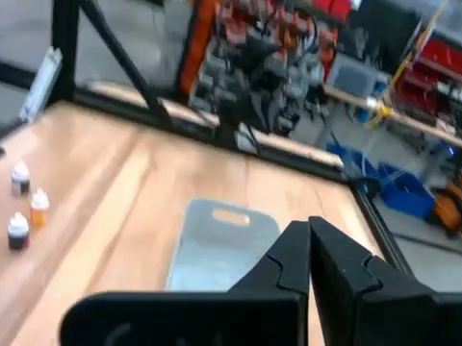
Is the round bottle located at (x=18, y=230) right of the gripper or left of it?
left
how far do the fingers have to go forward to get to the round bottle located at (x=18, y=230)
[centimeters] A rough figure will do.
21
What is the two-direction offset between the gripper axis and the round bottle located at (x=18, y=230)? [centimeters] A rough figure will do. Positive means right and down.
[-31, 13]
